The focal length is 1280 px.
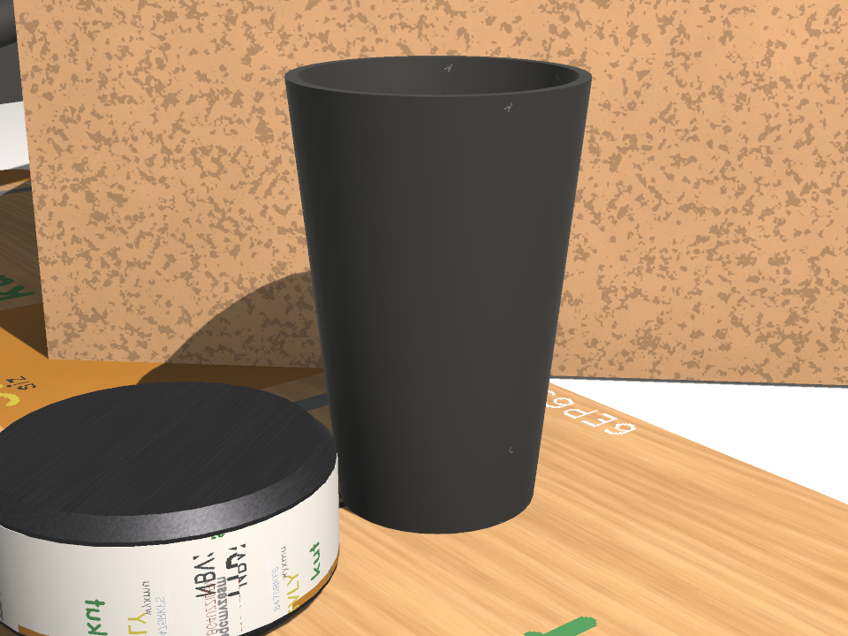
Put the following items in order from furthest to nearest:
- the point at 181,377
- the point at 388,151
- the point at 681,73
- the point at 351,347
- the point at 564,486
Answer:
the point at 181,377 → the point at 681,73 → the point at 564,486 → the point at 351,347 → the point at 388,151

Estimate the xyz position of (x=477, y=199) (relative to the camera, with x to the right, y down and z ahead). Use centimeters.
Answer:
(1.2, -2.7, 29.5)

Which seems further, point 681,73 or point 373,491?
point 681,73

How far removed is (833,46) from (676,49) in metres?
0.048

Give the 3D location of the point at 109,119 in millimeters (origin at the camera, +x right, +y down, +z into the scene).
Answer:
(-105, -66, 426)

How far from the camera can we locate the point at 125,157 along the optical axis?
0.430 meters

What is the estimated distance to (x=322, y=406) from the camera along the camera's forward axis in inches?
16.26

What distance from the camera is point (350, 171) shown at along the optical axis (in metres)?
0.298

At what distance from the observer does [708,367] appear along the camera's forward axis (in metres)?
0.434

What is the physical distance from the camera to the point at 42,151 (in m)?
0.432

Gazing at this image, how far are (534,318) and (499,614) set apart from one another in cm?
7.3

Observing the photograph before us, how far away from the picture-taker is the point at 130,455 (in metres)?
0.293

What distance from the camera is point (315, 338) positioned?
1.455 feet

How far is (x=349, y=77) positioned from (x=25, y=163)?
0.503 meters

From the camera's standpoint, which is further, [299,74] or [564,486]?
[564,486]

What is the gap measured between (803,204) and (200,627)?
24.4cm

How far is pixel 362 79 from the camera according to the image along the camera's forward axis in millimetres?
349

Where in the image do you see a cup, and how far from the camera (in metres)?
(437, 272), 0.301 metres
